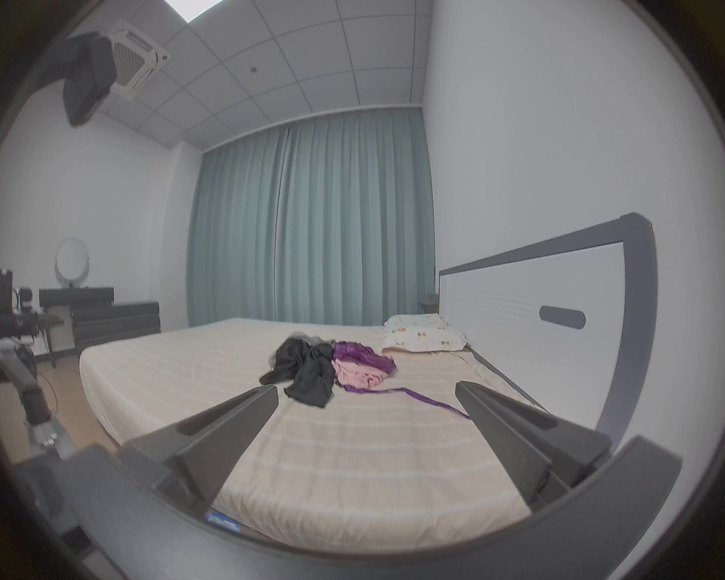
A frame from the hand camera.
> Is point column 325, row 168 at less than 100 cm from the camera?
no
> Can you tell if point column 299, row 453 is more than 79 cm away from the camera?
no
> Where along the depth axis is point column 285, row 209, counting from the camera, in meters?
2.030 m
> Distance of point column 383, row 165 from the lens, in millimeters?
1865 mm
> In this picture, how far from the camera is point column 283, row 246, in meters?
2.042 m
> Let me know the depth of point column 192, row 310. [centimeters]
229.9 cm
